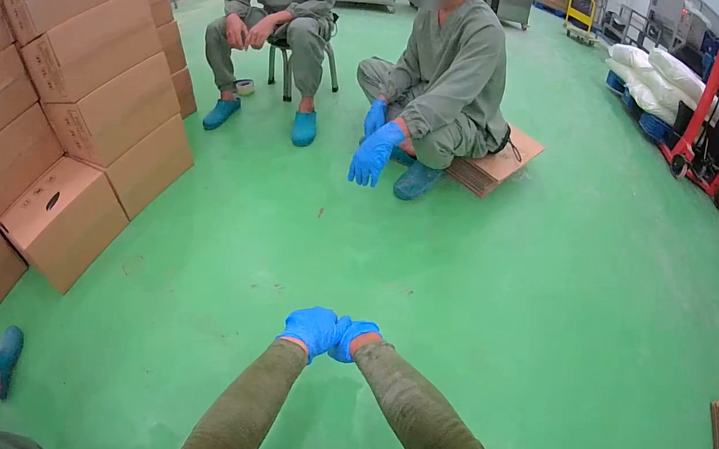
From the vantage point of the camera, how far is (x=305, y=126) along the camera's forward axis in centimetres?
143.2

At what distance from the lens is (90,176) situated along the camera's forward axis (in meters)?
0.873

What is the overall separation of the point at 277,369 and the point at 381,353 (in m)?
0.153

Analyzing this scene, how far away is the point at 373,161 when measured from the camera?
0.907 metres

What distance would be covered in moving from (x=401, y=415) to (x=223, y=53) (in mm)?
1514

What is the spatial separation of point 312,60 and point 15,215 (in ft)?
3.962

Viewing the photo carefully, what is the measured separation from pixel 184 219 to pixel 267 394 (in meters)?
0.918

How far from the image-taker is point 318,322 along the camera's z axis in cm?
56.9

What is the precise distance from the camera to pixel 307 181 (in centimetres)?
128.7

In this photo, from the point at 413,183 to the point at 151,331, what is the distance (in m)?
0.965

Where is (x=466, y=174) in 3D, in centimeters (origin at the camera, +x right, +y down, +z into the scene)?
(39.4, -18.8, 125.4)

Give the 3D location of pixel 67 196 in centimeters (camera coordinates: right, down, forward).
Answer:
(-89.3, -12.0, 82.6)

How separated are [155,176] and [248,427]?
1094mm

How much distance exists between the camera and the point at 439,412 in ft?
1.113

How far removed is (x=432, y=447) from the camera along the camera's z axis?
0.314 m

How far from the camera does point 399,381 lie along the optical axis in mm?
413

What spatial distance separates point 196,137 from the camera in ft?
4.803

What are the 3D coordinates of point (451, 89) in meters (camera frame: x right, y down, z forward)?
(0.248, -0.355, 0.862)
